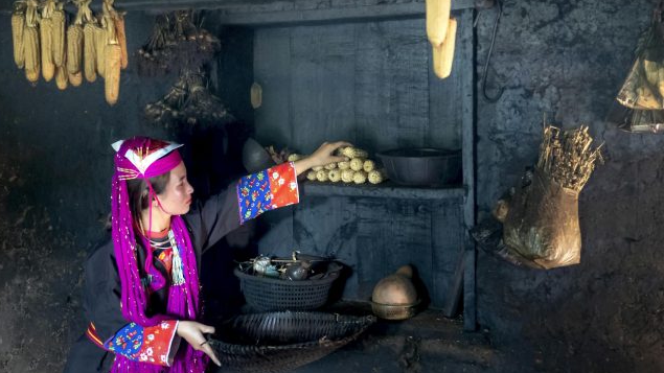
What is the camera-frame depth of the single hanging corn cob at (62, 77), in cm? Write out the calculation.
Edges: (58, 66), (63, 89)
Actual size across the view ≈ 13.2 cm
Size in pixels = √((63 − 58)² + (89 − 66)²) = 24 px
Focal length ≈ 720 px
Distance = focal length × actual size / size in pixels = 720 × 13.2 / 24 = 396.0 cm
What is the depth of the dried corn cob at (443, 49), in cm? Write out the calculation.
Edges: (451, 17), (446, 78)
Actual size across the view ≈ 24.8 cm
Size in pixels = √((451 − 446)² + (78 − 17)²) = 61 px
Distance = focal length × actual size / size in pixels = 720 × 24.8 / 61 = 292.7 cm
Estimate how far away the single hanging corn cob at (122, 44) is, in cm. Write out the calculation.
Edges: (120, 11), (124, 69)
Actual size across the view ≈ 29.5 cm
Size in pixels = √((124 − 120)² + (69 − 11)²) = 58 px
Distance = focal length × actual size / size in pixels = 720 × 29.5 / 58 = 366.2 cm
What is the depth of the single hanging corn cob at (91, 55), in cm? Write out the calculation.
Edges: (90, 21), (90, 82)
Actual size across the view ≈ 31.1 cm
Size in pixels = 82 − 21 = 61 px
Distance = focal length × actual size / size in pixels = 720 × 31.1 / 61 = 367.1 cm
